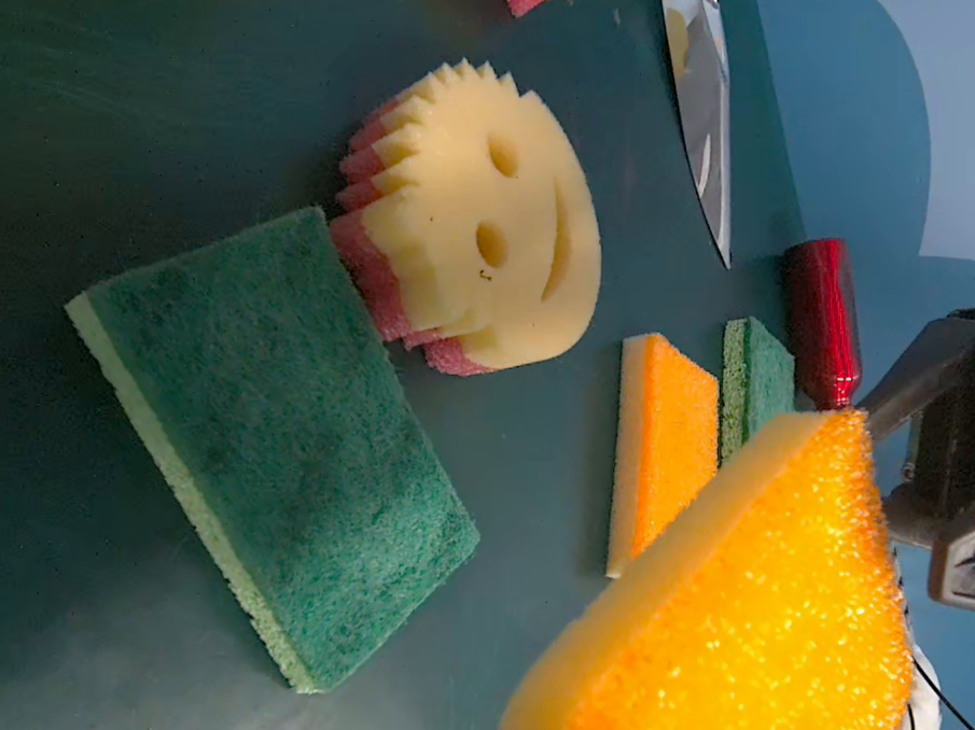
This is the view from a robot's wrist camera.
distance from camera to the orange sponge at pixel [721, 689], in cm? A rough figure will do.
11 cm.
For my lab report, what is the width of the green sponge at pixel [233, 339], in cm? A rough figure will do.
7 cm.
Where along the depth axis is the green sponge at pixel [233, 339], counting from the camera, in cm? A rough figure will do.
19 cm.
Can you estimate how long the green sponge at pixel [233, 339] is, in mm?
112 mm.
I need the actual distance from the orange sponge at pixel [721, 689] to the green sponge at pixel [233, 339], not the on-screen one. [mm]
148 mm.
